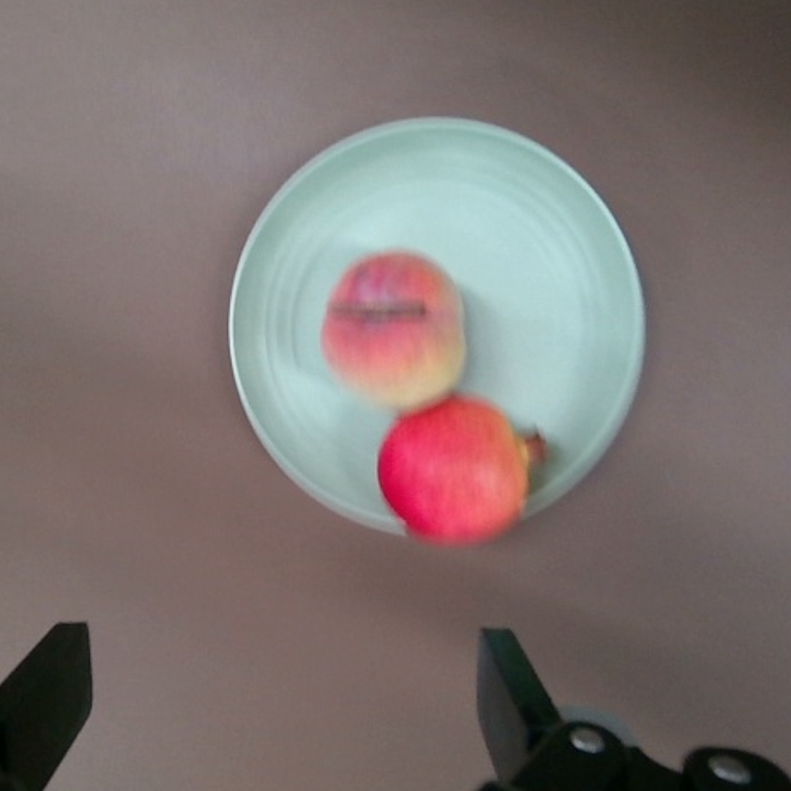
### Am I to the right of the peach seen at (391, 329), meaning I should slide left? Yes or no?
No.

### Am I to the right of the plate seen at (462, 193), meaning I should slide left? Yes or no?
No.

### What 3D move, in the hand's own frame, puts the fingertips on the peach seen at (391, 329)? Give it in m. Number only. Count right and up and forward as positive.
(0.041, 0.076, 0.173)

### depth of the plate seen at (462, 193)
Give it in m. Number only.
0.374

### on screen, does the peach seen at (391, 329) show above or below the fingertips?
Above.

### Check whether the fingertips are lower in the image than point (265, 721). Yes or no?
No.

